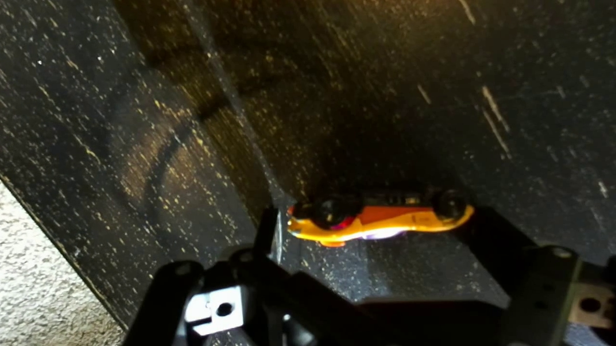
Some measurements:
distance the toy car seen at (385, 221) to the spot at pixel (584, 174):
99 millimetres
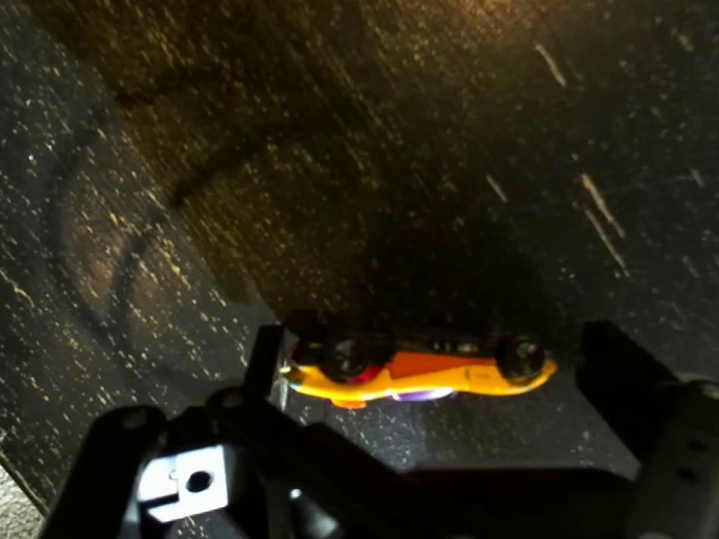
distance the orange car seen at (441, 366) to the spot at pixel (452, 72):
84 millimetres
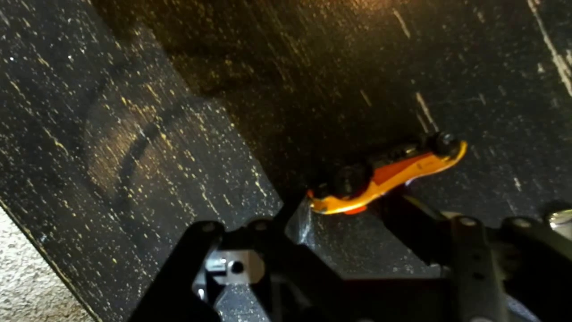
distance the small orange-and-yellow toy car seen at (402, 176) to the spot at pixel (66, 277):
167 millimetres
